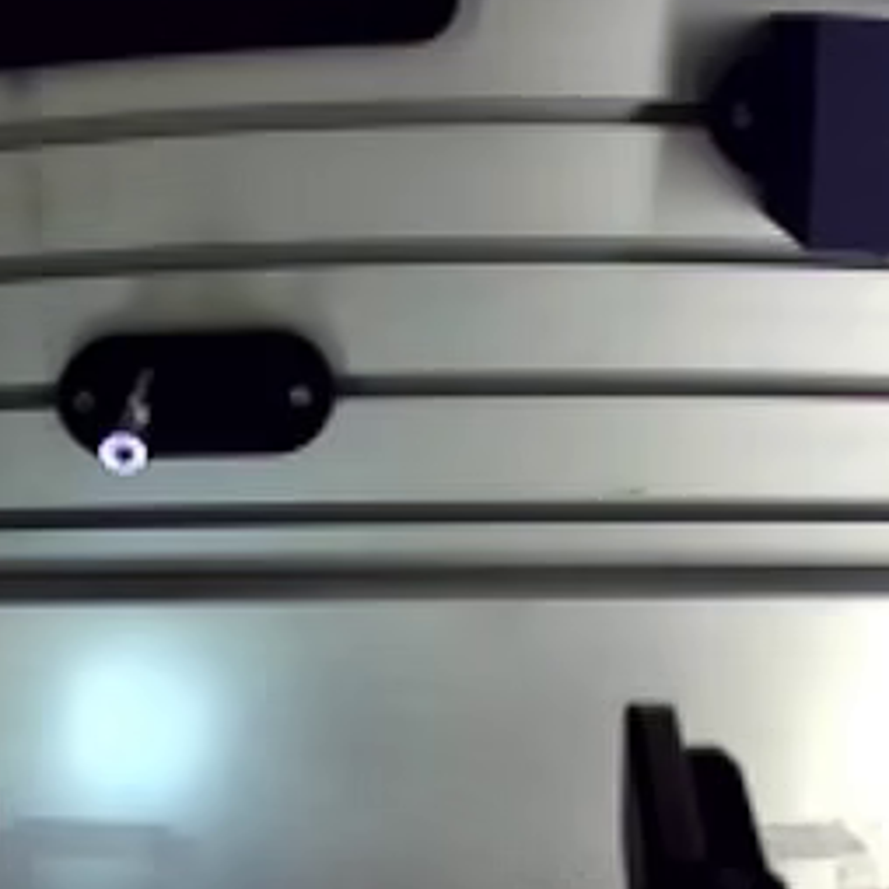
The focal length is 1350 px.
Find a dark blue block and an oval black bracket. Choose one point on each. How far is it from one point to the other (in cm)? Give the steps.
Dark blue block: at (869, 110), depth ≈ 38.2 cm
Oval black bracket: at (166, 393), depth ≈ 46.6 cm
Offset across the image ≈ 24.6 cm
Depth offset = 46.6 - 38.2 = 8.4 cm
Straight-line distance = √(offset across the image² + depth offset²) = √(24.6² + 8.4²) = 26.0 cm
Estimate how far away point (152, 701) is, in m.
0.524
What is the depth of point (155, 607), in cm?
50.7
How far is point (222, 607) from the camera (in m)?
0.508
